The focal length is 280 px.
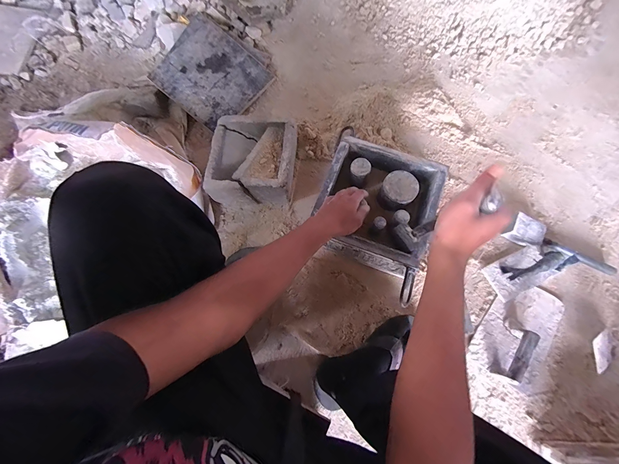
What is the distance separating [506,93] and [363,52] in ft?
1.374

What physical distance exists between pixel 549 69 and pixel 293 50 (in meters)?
0.732

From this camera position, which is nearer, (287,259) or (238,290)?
(238,290)

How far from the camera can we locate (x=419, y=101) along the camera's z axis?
74.4 centimetres

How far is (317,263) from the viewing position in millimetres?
678

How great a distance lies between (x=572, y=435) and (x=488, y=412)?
0.155 meters

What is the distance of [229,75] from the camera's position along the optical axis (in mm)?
790

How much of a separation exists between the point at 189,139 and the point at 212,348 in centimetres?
67.4

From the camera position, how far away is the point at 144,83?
82.3cm

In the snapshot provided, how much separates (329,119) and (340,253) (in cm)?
38.3

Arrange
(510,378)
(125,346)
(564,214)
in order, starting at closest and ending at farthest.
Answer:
(125,346)
(510,378)
(564,214)

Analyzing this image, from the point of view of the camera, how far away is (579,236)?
66.8 cm

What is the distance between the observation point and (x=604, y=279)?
2.117 feet

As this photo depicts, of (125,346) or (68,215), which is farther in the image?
(68,215)

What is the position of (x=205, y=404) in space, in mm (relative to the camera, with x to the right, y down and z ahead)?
(-202, 333, 538)

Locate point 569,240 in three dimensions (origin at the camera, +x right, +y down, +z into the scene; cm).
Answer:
(61.8, 2.0, 66.2)

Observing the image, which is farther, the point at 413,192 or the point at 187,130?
the point at 187,130

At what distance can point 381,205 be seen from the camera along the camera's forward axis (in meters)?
0.634

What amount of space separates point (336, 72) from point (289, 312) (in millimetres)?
692

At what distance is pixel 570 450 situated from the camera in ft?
1.779

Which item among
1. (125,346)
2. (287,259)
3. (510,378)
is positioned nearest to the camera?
(125,346)

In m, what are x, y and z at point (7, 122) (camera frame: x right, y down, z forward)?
(-0.894, -0.326, 0.823)

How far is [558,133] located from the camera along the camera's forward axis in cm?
73.9
